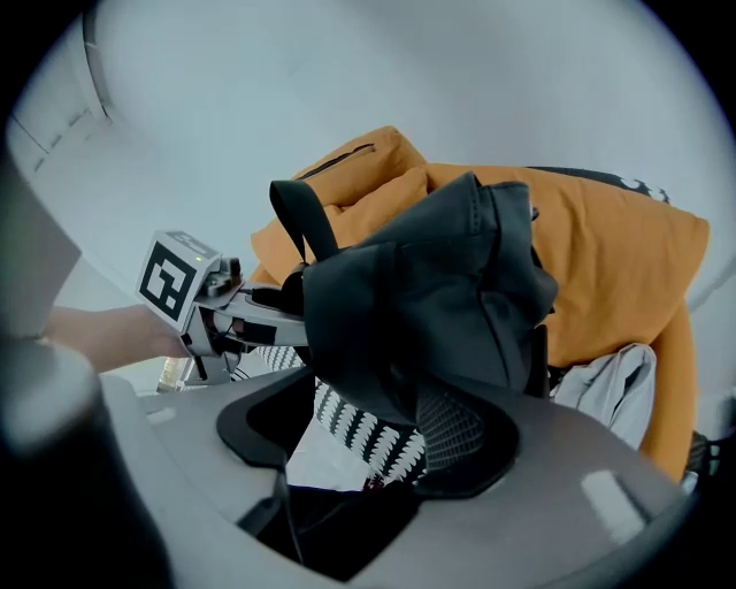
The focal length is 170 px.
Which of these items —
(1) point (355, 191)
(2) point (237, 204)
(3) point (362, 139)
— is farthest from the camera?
(2) point (237, 204)

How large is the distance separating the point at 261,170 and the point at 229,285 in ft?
2.15

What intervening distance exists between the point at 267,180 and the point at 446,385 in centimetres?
81.6

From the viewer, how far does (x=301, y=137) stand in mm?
374

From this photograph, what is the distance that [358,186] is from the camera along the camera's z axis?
311 mm

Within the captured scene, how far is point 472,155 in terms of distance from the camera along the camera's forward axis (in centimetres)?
27.1

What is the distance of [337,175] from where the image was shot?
1.007 ft

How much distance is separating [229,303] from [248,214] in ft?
3.14

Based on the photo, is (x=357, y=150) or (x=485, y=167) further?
(x=357, y=150)

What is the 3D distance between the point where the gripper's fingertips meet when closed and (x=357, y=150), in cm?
33.2

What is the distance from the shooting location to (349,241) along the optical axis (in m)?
0.34

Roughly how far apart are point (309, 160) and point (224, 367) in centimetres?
55.3

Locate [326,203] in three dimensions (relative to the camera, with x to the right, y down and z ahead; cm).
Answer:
(-10.2, -21.6, 39.4)

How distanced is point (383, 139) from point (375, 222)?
0.446 ft

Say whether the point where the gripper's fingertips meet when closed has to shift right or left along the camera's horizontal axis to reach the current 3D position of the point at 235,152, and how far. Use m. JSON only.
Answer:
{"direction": "left", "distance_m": 0.524}

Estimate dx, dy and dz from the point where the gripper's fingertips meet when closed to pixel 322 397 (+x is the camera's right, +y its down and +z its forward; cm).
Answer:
(-14.0, 29.3, 39.8)

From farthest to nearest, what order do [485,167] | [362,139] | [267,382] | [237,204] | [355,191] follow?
[237,204] → [355,191] → [362,139] → [485,167] → [267,382]

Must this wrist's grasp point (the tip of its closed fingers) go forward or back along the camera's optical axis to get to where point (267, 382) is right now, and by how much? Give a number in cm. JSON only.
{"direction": "back", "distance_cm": 4.7}

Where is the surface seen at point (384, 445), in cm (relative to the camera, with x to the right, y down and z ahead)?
(4.2, 38.4, 34.7)

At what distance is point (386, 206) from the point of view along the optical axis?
0.26 m

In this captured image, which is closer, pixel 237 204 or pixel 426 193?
pixel 426 193

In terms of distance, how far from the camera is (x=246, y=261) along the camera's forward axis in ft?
3.78

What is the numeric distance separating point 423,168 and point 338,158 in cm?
16.9

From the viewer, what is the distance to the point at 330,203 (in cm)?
38.8

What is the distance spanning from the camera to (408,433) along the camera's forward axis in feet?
1.09

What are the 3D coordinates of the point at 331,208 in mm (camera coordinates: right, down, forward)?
(-86, -196, 387)

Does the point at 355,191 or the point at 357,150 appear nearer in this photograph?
the point at 357,150
